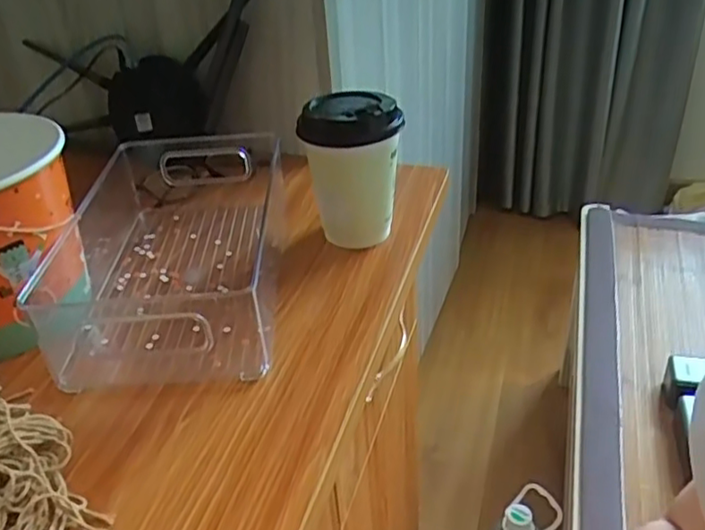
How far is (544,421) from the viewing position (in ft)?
4.797

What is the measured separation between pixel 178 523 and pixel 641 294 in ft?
2.804

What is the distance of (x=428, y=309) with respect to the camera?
1480 mm

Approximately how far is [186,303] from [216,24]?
0.331m

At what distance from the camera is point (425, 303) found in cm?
146.5

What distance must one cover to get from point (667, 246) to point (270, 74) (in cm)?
72.8

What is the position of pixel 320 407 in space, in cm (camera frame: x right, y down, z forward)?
(-2.1, 9.2, 41.4)

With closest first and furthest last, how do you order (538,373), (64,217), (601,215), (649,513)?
(64,217) → (649,513) → (601,215) → (538,373)

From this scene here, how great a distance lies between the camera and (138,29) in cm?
73.2

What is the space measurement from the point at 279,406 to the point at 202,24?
1.511 feet

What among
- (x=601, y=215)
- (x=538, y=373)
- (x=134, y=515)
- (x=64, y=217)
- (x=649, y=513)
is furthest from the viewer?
(x=538, y=373)

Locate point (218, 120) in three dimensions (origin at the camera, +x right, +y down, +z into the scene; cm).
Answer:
(-14.8, -16.0, 70.8)

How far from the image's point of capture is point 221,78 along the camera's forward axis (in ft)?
2.253

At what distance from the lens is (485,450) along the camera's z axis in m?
1.441

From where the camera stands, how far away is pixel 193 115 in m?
0.705

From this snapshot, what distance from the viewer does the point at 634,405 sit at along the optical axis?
813 millimetres

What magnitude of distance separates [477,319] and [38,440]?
3.925 ft

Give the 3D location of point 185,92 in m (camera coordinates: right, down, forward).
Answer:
(-0.182, -0.188, 0.697)

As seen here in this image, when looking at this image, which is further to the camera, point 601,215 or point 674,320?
point 601,215

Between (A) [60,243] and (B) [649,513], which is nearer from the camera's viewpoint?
(A) [60,243]

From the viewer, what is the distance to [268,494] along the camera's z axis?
370 millimetres

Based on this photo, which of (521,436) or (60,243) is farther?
(521,436)

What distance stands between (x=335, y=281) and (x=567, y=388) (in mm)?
1096
